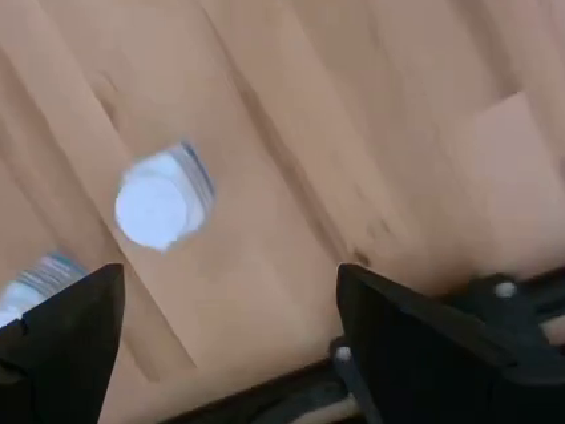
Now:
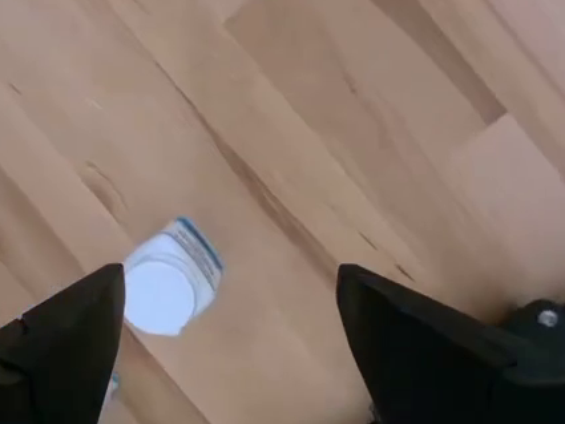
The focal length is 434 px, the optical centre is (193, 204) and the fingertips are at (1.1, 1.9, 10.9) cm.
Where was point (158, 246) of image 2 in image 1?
[159, 166]
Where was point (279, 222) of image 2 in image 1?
[279, 161]
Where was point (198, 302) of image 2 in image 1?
[190, 222]
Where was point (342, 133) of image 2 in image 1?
[358, 84]
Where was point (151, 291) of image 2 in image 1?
[145, 205]
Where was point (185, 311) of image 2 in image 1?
[176, 227]
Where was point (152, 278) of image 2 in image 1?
[148, 194]
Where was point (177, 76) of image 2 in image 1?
out of view
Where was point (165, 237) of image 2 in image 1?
[167, 158]
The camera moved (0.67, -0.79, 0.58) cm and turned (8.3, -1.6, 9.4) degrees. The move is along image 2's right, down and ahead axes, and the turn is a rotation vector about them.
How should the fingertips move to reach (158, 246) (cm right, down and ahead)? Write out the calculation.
In image 1: (159, 166)
Lens distortion: small
With the camera's turn undone = (159, 166) rotated by (-8.3, 1.6, -9.4) degrees = (171, 234)
Shift in x = 171 - 158 = 13 px
Pixels from centre = 171 - 193 = -22 px
Depth = (focal length * move right - pixels from centre * move ahead) / shift = (434 * 0.67 - (-22) * 0.58) / 13 = (290.78 - (-12.76)) / 13 = 303.54 / 13 = 23.3 cm
Right of the camera = (x - centre x) * depth / focal length = (158 - 193) * 23.3 / 434 = -1.9 cm
Down from the camera = (y - centre y) * depth / focal length = (246 - 204) * 23.3 / 434 = 2.3 cm
Offset = (right, down, depth) - fingertips = (-1.9, 2.3, 23.3) - (1.1, 1.9, 10.9) = (-3.0, 0.4, 12.4) cm
Between the fingers? no
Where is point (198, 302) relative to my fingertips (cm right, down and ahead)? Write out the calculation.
In image 1: (190, 222)
Lens distortion: small
With the camera's turn undone = (190, 222) rotated by (-8.3, 1.6, -9.4) degrees = (210, 285)
Shift in y = 285 - 302 = -17 px
Pixels from centre = 285 - 204 = 81 px
Depth = (focal length * move down - pixels from centre * move ahead) / shift = (434 * (-0.79) - 81 * 0.58) / (-17) = (-342.86 - 46.98) / (-17) = -389.84 / (-17) = 22.9 cm
Right of the camera = (x - centre x) * depth / focal length = (198 - 193) * 22.9 / 434 = 0.3 cm
Down from the camera = (y - centre y) * depth / focal length = (302 - 204) * 22.9 / 434 = 5.2 cm
Offset = (right, down, depth) - fingertips = (0.3, 5.2, 22.9) - (1.1, 1.9, 10.9) = (-0.8, 3.3, 12.0) cm
Between the fingers? no
